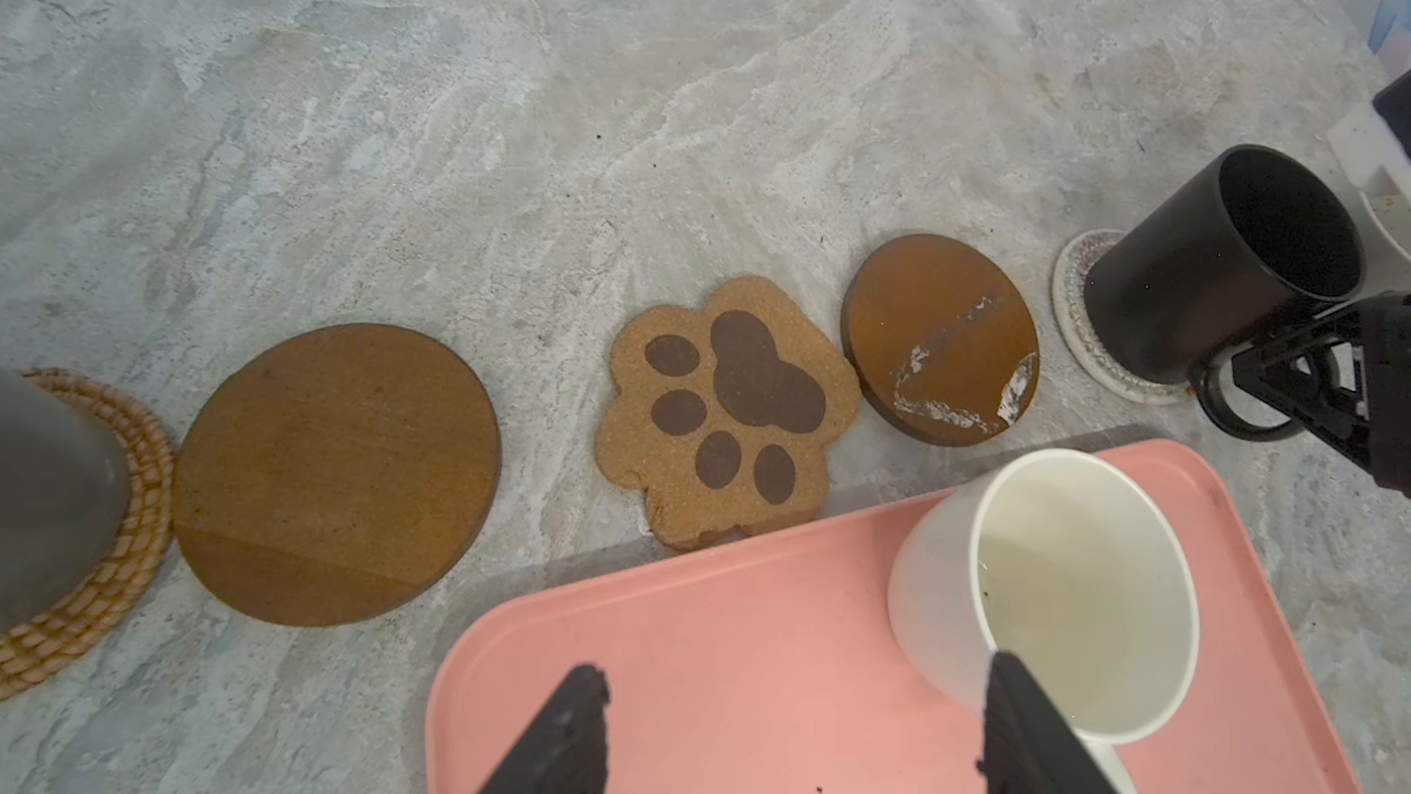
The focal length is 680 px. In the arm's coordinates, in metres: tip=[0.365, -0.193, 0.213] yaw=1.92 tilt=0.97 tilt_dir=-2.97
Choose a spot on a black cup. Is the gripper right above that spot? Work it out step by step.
Black cup: pixel (1215, 274)
Where the gripper would land: (663, 685)
Offset right in the image ≈ 0.235 m
Offset up in the image ≈ 0.158 m
Image right, in the arm's axes = (cos(yaw), sin(yaw)) = (cos(1.92), sin(1.92)) = (-0.342, 0.940)
Image up, in the arm's axes = (-sin(yaw), cos(yaw)) = (-0.940, -0.342)
Move = offset right * image right + offset up * image up = 0.235 * (-0.342, 0.940) + 0.158 * (-0.940, -0.342) = (-0.229, 0.167) m
New position = tip + move = (0.365, -0.193) + (-0.229, 0.167) = (0.136, -0.026) m
Length of the move = sqrt((-0.229)^2 + 0.167^2) = 0.283 m
Lined up (within 0.02 m)? 0.283 >= 0.02, so no
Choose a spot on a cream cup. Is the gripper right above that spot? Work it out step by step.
Cream cup: pixel (1048, 589)
Where the gripper would land: (663, 685)
Offset right in the image ≈ 0.145 m
Offset up in the image ≈ 0.031 m
Image right, in the arm's axes = (cos(yaw), sin(yaw)) = (cos(1.92), sin(1.92)) = (-0.342, 0.940)
Image up, in the arm's axes = (-sin(yaw), cos(yaw)) = (-0.940, -0.342)
Move = offset right * image right + offset up * image up = 0.145 * (-0.342, 0.940) + 0.031 * (-0.940, -0.342) = (-0.079, 0.126) m
New position = tip + move = (0.365, -0.193) + (-0.079, 0.126) = (0.286, -0.067) m
Length of the move = sqrt((-0.079)^2 + 0.126^2) = 0.149 m
Lined up (within 0.02 m)? 0.149 >= 0.02, so no
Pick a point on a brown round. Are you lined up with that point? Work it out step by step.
Brown round: pixel (333, 468)
Where the gripper would land: (663, 685)
Offset right in the image ≈ -0.128 m
Offset up in the image ≈ 0.067 m
Image right, in the arm's axes = (cos(yaw), sin(yaw)) = (cos(1.92), sin(1.92)) = (-0.342, 0.940)
Image up, in the arm's axes = (-sin(yaw), cos(yaw)) = (-0.940, -0.342)
Move = offset right * image right + offset up * image up = -0.128 * (-0.342, 0.940) + 0.067 * (-0.940, -0.342) = (-0.019, -0.143) m
New position = tip + move = (0.365, -0.193) + (-0.019, -0.143) = (0.346, -0.336) m
Length of the move = sqrt((-0.019)^2 + (-0.143)^2) = 0.144 m
Lined up (within 0.02 m)? 0.144 >= 0.02, so no
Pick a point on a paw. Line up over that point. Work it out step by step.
Paw: pixel (727, 410)
Where the gripper would land: (663, 685)
Offset right in the image ≈ 0.020 m
Offset up in the image ≈ 0.101 m
Image right, in the arm's axes = (cos(yaw), sin(yaw)) = (cos(1.92), sin(1.92)) = (-0.342, 0.940)
Image up, in the arm's axes = (-sin(yaw), cos(yaw)) = (-0.940, -0.342)
Move = offset right * image right + offset up * image up = 0.020 * (-0.342, 0.940) + 0.101 * (-0.940, -0.342) = (-0.102, -0.016) m
New position = tip + move = (0.365, -0.193) + (-0.102, -0.016) = (0.263, -0.209) m
Length of the move = sqrt((-0.102)^2 + (-0.016)^2) = 0.103 m
Already lined up (within 0.02 m)? 0.103 >= 0.02, so no
